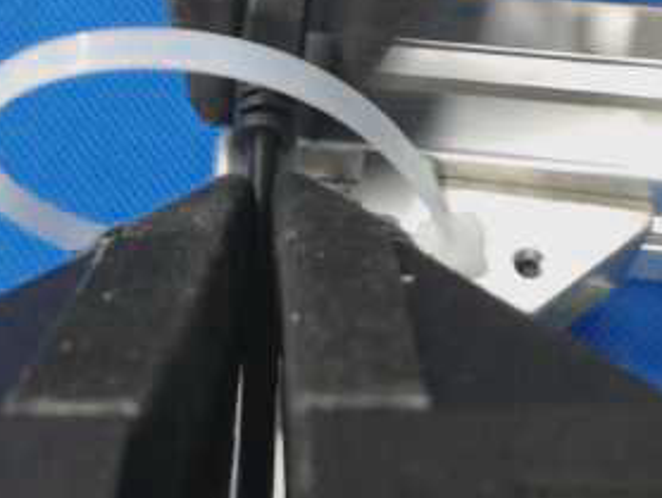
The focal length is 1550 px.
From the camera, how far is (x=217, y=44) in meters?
0.15

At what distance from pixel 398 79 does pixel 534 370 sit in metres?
0.12

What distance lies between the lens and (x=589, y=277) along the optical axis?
199 mm

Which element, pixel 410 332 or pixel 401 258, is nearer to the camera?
pixel 410 332

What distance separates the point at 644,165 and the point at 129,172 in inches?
2.98

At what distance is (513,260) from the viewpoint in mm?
198

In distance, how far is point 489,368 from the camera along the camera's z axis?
93 millimetres

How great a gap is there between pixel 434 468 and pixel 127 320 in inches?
1.24

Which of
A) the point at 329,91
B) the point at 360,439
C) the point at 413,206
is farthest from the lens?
the point at 413,206

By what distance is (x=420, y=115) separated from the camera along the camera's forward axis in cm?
20.1

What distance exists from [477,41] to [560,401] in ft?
0.41

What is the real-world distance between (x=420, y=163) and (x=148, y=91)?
0.08 metres

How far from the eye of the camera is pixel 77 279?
0.374 ft

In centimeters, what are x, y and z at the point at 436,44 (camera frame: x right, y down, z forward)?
(1.4, -2.7, 20.7)

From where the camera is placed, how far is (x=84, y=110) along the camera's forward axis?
23.3 centimetres

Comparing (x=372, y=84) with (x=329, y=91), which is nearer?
(x=329, y=91)

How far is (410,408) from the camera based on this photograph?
85 millimetres

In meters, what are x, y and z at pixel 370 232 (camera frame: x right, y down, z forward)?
(0.003, -0.001, 0.129)

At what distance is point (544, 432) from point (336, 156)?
0.12 meters

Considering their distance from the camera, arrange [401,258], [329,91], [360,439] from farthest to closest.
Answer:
[329,91], [401,258], [360,439]

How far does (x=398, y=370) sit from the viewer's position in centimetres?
9.2

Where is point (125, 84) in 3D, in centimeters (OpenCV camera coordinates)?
(-3.2, -2.5, 23.6)
